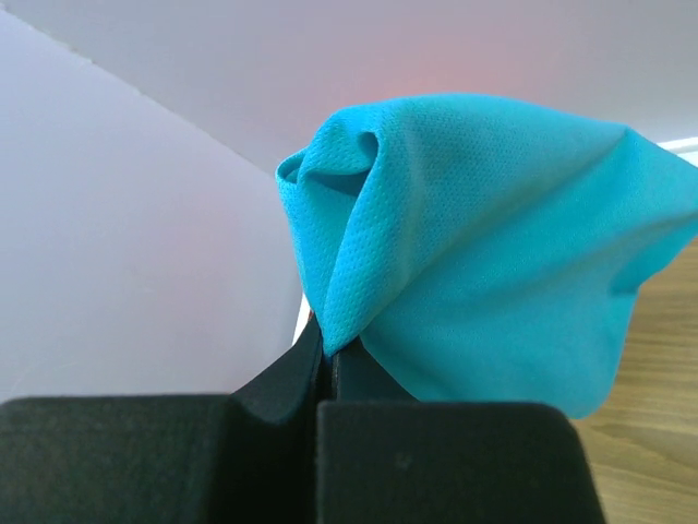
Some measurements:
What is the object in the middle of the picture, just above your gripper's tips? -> It is a piece of turquoise fabric, possibly a garment.
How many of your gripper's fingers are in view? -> Two gripper fingers are in view.
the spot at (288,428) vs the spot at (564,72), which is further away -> the spot at (564,72)
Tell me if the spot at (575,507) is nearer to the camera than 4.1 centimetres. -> yes
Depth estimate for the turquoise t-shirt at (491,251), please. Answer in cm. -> about 14.2 centimetres
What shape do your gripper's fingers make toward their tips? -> Tapered to a narrow point
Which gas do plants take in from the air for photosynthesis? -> Carbon dioxide
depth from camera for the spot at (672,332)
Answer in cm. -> about 34.9 centimetres
